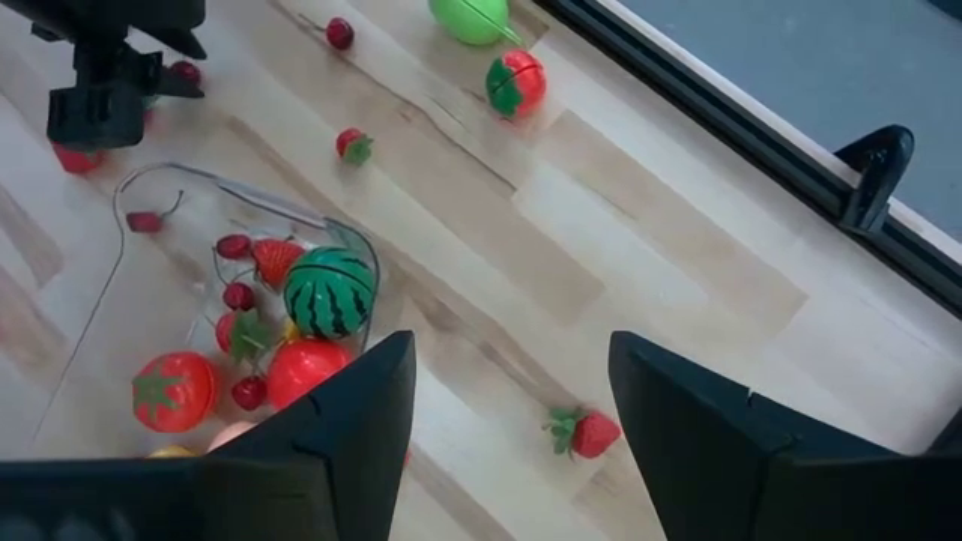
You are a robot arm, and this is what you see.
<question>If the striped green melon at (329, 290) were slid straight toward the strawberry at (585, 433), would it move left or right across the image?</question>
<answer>right</answer>
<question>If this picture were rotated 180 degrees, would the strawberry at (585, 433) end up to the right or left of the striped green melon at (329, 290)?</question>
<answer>left</answer>
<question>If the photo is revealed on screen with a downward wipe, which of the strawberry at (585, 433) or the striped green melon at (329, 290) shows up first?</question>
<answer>the striped green melon</answer>
